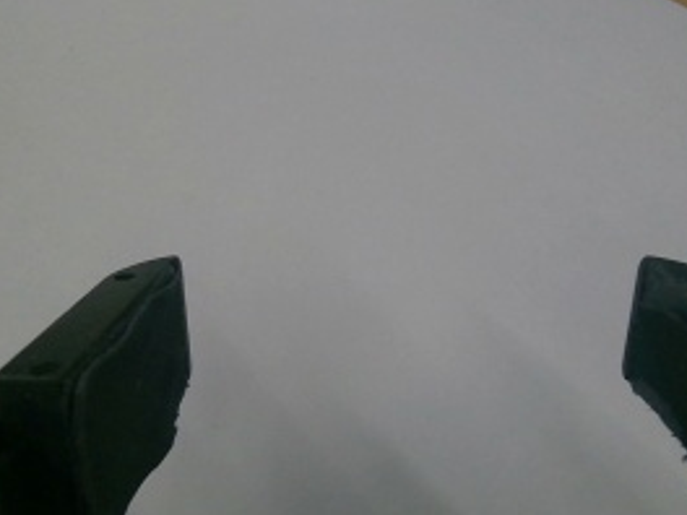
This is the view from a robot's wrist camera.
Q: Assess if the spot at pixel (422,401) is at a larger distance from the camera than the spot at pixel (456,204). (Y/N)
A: N
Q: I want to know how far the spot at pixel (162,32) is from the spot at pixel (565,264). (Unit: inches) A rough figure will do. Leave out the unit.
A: 7
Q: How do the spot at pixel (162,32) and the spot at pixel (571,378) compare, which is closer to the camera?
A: spot at pixel (571,378)
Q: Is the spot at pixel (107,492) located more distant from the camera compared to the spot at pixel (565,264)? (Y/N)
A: N
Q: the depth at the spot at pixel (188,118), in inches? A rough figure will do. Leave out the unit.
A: 8
